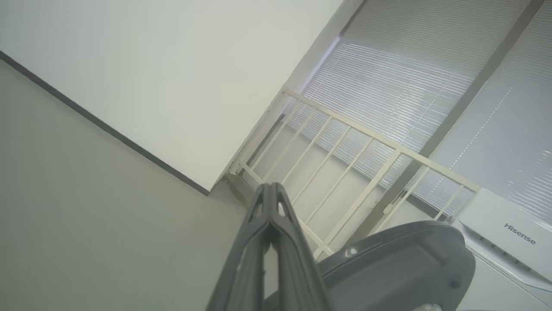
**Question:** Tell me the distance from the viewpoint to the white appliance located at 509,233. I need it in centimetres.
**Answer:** It's about 39.6 cm away.

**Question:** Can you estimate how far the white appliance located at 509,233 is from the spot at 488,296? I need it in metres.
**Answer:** About 0.130 m, straight-line.

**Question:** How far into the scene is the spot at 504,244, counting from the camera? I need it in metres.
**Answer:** Depth: 0.395 m.

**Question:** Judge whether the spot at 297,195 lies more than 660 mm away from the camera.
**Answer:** yep

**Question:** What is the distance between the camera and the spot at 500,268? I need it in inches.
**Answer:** Roughly 15.2 in from the viewpoint.

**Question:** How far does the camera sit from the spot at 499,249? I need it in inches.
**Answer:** 15.6 in, roughly.

